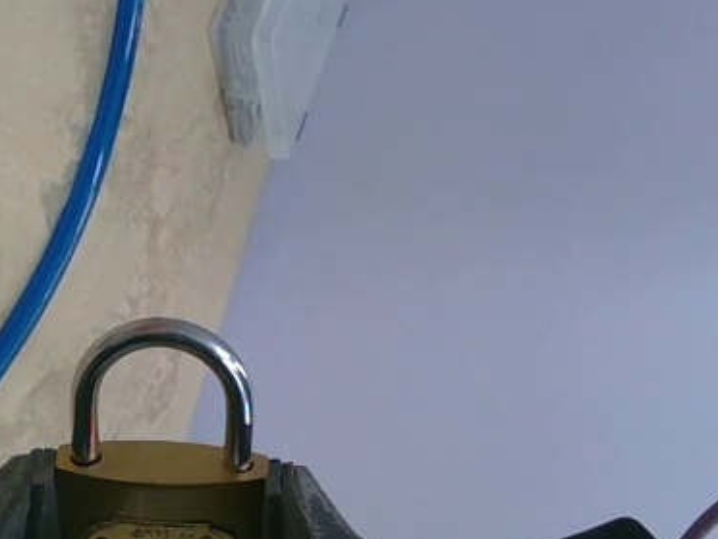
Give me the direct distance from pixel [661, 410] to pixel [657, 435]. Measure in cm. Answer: About 2.1cm
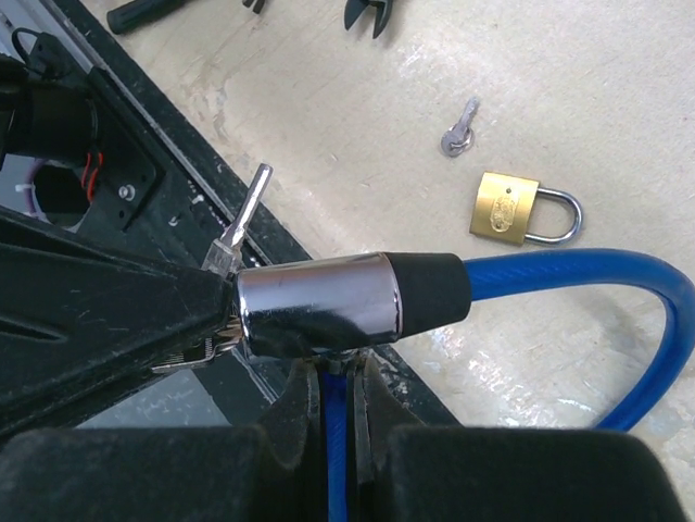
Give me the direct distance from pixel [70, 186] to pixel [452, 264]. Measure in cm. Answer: About 43.7cm
